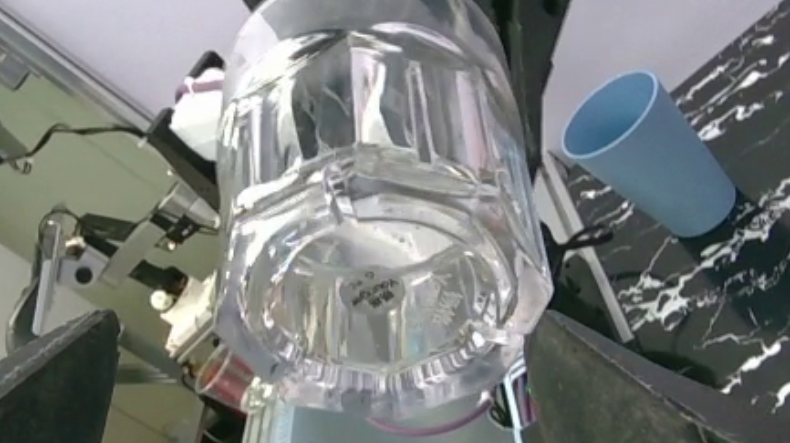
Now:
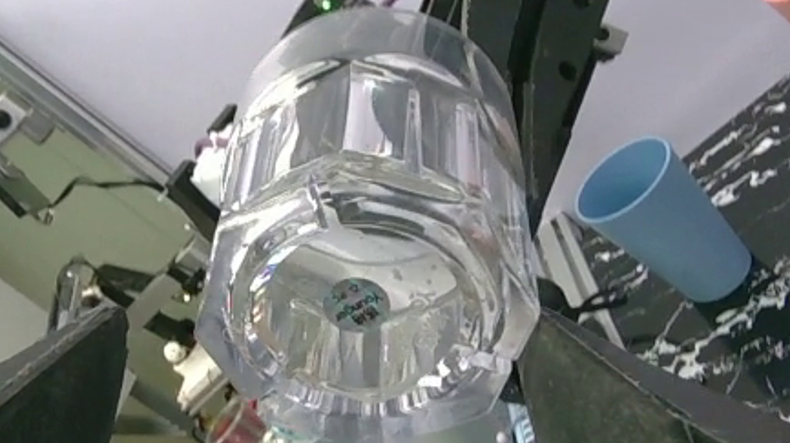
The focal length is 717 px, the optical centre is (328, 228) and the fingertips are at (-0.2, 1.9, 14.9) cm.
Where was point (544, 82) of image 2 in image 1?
[530, 22]
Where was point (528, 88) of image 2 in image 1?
[513, 28]
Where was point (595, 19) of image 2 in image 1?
out of view
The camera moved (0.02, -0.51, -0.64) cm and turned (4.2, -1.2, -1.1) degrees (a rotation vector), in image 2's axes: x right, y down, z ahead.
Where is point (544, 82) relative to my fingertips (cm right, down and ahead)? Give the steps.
Match in image 1: (530, 22)
Lens distortion: small
Corrected for the turn = (530, 22) rotated by (-4.2, 1.2, 1.1) degrees = (546, 81)
Disparity in x = 546 - 544 = 2 px, too small to triangulate
Depth ≈ 24.5 cm
Right of the camera = (x - centre x) * depth / focal length = (544 - 328) * 24.5 / 717 = 7.4 cm
Down from the camera = (y - centre y) * depth / focal length = (82 - 228) * 24.5 / 717 = -5.0 cm
From the fingertips = (right, down, depth) - fingertips = (7.4, -5.0, 24.5) - (-0.2, 1.9, 14.9) = (7.6, -6.9, 9.6) cm
Would closing now pinch that exact spot? no
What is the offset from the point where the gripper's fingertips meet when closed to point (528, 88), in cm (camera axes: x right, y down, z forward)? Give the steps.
Match in image 1: (513, 28)
Lens distortion: small
Corrected for the turn = (513, 28) rotated by (-4.2, 1.2, 1.1) degrees = (529, 86)
Disparity in y = 86 - 88 = -2 px, too small to triangulate
Depth ≈ 25.0 cm
Right of the camera = (x - centre x) * depth / focal length = (528 - 328) * 25.0 / 717 = 7.0 cm
Down from the camera = (y - centre y) * depth / focal length = (88 - 228) * 25.0 / 717 = -4.9 cm
From the fingertips = (right, down, depth) - fingertips = (7.0, -4.9, 25.0) - (-0.2, 1.9, 14.9) = (7.2, -6.8, 10.1) cm
Would closing now pinch that exact spot? no
